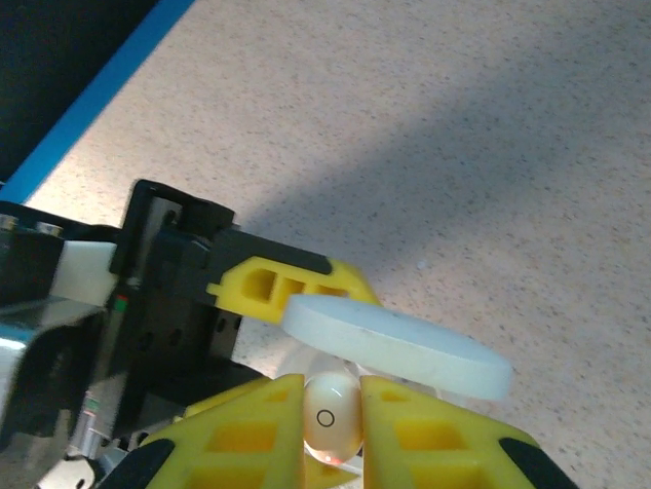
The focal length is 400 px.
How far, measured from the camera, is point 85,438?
5.20 inches

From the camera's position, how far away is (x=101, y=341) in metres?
0.132

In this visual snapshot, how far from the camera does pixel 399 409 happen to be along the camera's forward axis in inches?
2.85

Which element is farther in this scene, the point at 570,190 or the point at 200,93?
the point at 200,93

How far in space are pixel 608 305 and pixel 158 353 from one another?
31.7 centimetres

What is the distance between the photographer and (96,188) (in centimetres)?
49.4

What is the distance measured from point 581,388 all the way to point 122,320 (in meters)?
0.311

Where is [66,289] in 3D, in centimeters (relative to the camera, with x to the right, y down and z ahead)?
(-7.6, 1.3, 11.7)

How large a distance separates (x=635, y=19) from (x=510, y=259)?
251 millimetres

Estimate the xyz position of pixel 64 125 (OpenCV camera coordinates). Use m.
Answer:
(-0.366, -0.166, 0.561)

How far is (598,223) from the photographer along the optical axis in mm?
319

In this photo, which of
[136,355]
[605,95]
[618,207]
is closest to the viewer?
[136,355]

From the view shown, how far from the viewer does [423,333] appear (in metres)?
0.093

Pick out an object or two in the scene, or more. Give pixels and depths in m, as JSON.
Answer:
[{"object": "small white plastic earbud", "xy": [332, 422], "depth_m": 0.086}]

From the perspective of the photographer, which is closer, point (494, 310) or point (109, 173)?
point (494, 310)

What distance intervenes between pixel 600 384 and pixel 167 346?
30.1 centimetres

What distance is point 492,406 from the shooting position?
11.93 inches

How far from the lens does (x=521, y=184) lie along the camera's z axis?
1.135 feet
